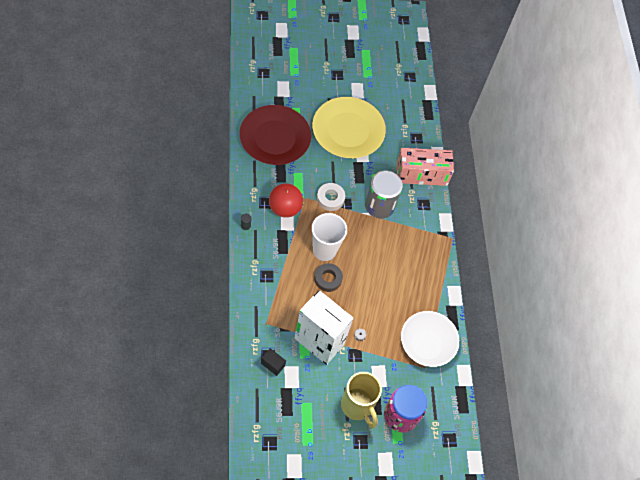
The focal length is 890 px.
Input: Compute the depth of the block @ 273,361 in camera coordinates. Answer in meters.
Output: Looks like 1.9m.
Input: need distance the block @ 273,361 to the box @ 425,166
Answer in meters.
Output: Roughly 0.6m in a straight line.
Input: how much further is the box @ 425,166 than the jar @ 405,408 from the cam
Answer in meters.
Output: 0.3m behind.
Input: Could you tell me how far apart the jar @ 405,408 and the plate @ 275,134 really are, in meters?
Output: I get 0.8m.
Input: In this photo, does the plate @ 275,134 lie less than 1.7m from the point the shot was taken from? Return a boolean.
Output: False
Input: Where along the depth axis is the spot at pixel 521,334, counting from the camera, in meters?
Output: I'd say 2.5m.
